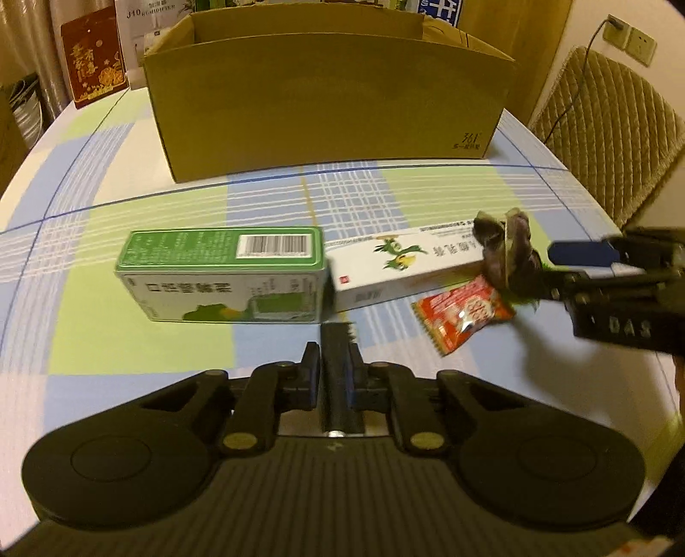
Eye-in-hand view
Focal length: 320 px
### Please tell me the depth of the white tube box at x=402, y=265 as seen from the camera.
About 0.198 m

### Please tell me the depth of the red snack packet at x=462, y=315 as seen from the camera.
About 0.194 m

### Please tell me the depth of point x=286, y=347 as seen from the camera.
About 0.188 m

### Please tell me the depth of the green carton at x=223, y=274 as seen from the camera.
About 0.153 m

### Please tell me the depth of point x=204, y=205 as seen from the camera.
About 0.256 m

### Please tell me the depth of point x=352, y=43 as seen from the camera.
About 0.198 m

